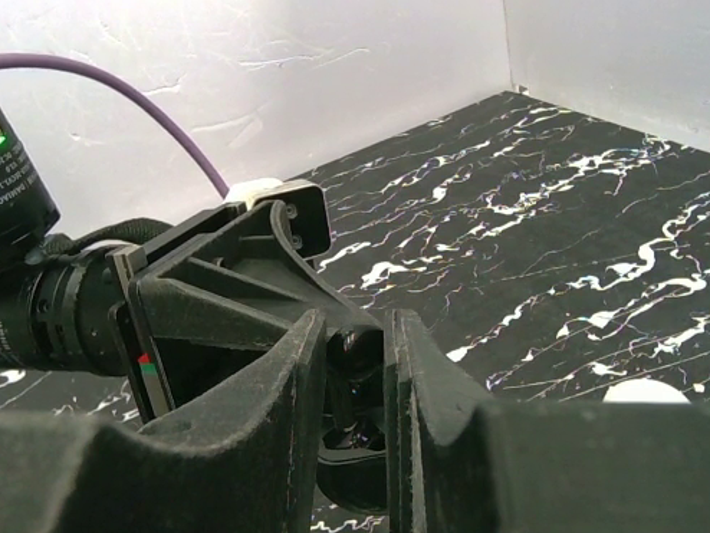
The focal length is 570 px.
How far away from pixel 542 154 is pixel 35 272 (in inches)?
20.23

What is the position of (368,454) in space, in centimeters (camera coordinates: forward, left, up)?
(16.9, -0.4, -5.6)

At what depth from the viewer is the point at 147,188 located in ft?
2.190

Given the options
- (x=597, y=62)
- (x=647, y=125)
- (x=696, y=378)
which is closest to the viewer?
(x=696, y=378)

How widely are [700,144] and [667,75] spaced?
0.086m

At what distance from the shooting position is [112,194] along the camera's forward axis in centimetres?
65.5

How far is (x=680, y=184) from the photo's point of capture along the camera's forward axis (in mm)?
501

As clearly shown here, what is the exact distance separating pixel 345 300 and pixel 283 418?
125 mm

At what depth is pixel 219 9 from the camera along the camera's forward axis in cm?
61.8

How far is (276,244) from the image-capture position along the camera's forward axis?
0.238 metres

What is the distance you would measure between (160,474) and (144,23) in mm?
652

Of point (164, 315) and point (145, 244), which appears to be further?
point (145, 244)

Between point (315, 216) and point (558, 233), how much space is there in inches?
10.24

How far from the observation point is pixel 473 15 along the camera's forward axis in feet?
2.450

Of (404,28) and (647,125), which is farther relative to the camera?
(404,28)

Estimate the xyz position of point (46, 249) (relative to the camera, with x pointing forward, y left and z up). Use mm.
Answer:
(248, 132, 8)

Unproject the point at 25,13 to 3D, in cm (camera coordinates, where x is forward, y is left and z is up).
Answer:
(55.0, 31.5, 24.3)

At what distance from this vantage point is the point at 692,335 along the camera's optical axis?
35.9 centimetres

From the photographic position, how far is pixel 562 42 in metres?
0.693

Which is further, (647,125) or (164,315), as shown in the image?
(647,125)

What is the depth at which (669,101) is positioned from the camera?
1.930ft

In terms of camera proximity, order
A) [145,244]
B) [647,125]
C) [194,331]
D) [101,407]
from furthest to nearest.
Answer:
[647,125] → [101,407] → [145,244] → [194,331]

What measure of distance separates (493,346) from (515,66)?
1.780 feet
